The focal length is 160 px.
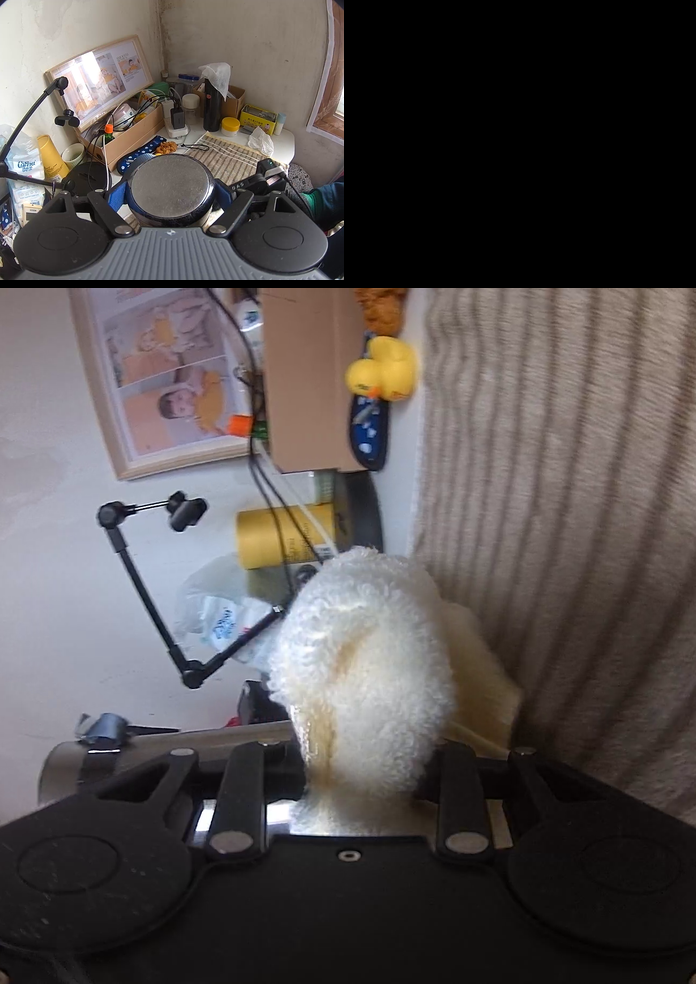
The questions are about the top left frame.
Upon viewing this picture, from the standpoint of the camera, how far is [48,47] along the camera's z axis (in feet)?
0.99

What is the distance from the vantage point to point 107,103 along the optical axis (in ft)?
1.68

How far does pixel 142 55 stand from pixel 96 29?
229 mm

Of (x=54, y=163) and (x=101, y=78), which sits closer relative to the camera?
(x=54, y=163)

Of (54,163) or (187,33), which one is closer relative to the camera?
(54,163)

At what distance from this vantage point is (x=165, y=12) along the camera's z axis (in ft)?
1.83

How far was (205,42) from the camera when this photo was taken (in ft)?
1.85

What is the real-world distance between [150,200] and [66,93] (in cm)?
46.1

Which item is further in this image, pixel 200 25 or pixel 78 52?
pixel 200 25

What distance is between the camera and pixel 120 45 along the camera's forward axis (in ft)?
1.61

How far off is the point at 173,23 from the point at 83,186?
2.382 ft

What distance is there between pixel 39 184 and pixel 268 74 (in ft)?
2.62

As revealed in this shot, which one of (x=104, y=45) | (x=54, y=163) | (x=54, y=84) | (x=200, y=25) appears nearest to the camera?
(x=54, y=84)

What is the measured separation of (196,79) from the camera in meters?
0.63

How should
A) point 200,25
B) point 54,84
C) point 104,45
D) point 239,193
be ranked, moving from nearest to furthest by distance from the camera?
point 239,193 < point 54,84 < point 104,45 < point 200,25

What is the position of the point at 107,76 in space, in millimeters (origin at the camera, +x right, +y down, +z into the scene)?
(-214, -230, 491)

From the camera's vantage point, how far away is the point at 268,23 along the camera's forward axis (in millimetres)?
369

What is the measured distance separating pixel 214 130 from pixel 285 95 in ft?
1.08

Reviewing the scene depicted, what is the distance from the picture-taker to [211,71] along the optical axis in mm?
429

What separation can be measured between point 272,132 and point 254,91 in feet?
0.60

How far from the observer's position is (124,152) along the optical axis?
476 mm

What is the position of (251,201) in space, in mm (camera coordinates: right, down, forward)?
(48, 34, 81)

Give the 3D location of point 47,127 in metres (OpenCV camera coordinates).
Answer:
(-0.390, -0.051, 0.399)
